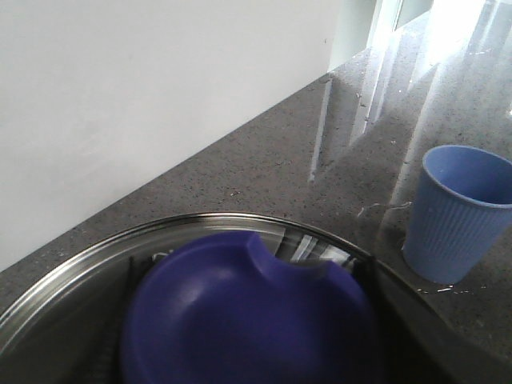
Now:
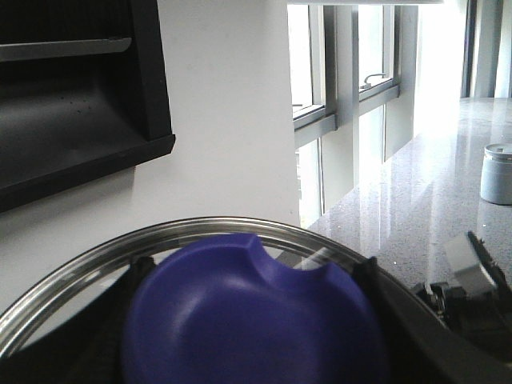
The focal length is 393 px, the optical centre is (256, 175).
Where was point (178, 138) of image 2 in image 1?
out of view
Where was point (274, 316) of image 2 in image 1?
moved
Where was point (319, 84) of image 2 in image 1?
out of view
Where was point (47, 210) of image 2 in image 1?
out of view
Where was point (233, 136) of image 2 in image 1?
out of view
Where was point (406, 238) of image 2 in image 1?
[450, 89]
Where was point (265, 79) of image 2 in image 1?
out of view
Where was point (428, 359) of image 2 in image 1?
on the gripper
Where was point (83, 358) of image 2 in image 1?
on the gripper
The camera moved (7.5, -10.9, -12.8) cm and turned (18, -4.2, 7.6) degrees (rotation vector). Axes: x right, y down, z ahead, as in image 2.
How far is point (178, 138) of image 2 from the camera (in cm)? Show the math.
Same point in image 1: out of view, so can't triangulate
Depth: about 54.4 cm
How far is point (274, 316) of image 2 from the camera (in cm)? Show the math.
Same point in image 1: it moved, so can't triangulate
Depth: about 9.6 cm
